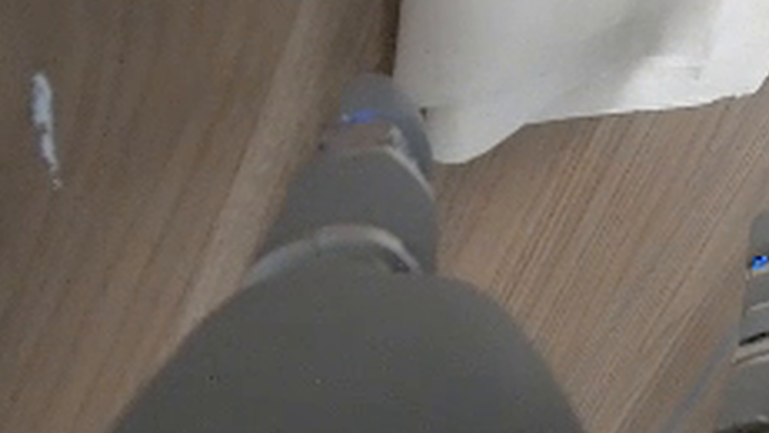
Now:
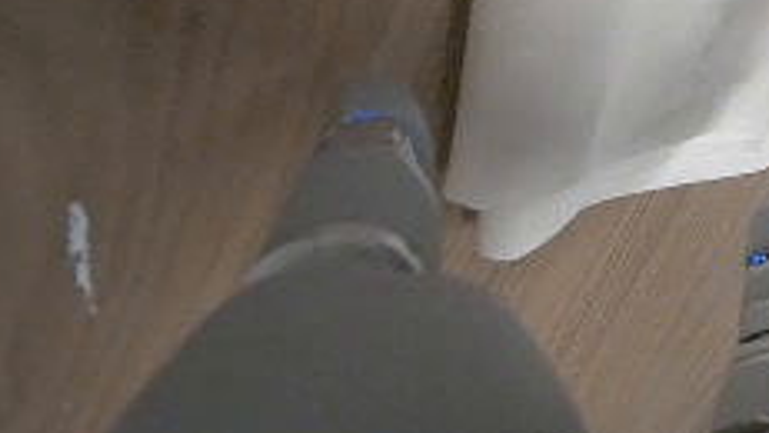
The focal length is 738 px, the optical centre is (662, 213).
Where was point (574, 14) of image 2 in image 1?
out of view
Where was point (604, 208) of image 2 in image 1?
[551, 128]
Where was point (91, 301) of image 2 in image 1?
[56, 175]
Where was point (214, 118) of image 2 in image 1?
[170, 0]
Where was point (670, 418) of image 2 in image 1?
[630, 360]
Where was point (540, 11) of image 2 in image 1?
out of view
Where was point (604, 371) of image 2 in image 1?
[560, 303]
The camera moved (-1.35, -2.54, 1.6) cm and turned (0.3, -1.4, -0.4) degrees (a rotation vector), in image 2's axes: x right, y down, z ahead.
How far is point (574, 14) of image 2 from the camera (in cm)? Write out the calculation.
Same point in image 1: out of view, so can't triangulate
Depth by eye: about 17.9 cm
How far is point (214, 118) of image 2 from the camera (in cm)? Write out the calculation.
Same point in image 1: (170, 0)
Lens distortion: small, but non-square pixels can throw off triangulation
Depth by eye: about 15.1 cm
